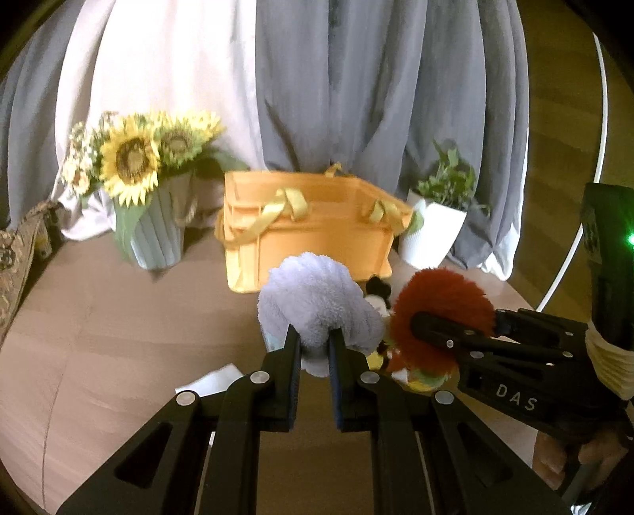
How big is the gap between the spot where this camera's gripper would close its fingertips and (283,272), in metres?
0.038

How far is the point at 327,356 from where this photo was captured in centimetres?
11.0

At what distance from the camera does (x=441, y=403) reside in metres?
0.061

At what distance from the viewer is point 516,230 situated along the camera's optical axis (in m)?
0.495

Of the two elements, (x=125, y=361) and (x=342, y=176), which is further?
(x=342, y=176)

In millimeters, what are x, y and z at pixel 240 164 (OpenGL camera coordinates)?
(-145, 207, -436)

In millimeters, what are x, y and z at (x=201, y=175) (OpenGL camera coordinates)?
(-228, 190, -430)

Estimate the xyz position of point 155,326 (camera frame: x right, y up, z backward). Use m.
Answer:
(-0.214, -0.078, -0.273)

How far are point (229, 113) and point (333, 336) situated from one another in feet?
1.502

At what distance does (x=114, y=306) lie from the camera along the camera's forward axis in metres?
0.278

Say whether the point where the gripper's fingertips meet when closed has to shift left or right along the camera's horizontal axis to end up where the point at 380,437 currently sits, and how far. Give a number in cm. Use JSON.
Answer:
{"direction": "right", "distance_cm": 1.8}

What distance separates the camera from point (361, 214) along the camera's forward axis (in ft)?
1.123

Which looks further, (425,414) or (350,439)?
(350,439)

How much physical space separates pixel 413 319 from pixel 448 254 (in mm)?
528

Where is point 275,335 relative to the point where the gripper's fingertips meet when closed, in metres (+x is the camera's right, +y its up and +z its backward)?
(-0.020, 0.000, 0.005)

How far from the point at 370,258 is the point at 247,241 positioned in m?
0.214

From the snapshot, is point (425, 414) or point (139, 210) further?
point (139, 210)

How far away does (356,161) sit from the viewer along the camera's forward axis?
1.658ft

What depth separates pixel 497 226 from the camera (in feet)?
1.558

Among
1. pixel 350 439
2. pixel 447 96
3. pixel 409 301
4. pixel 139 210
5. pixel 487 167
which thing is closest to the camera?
pixel 409 301

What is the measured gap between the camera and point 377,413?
0.198 ft

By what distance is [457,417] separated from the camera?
0.175 feet

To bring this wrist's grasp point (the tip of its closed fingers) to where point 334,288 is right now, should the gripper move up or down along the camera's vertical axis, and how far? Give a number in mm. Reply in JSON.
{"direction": "up", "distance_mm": 24}

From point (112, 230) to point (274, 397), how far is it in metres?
0.632

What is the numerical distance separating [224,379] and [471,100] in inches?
27.29

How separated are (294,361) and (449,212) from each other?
44.7 centimetres

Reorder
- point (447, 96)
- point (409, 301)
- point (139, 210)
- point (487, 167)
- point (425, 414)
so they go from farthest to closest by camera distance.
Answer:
1. point (487, 167)
2. point (447, 96)
3. point (139, 210)
4. point (409, 301)
5. point (425, 414)
